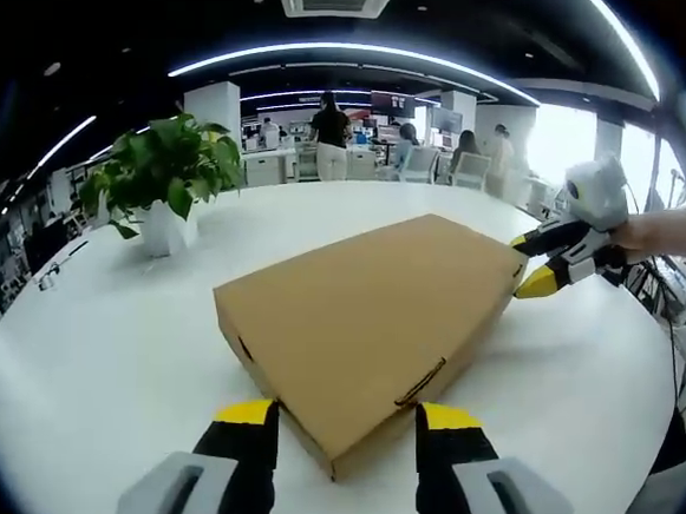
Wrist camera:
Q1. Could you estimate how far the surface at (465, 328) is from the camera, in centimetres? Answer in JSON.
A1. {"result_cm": 13.7}

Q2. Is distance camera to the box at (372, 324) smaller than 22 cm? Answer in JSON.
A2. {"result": true}

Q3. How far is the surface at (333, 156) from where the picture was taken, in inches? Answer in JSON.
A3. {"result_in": 101.9}

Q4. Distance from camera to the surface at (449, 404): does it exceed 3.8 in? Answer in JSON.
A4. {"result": true}

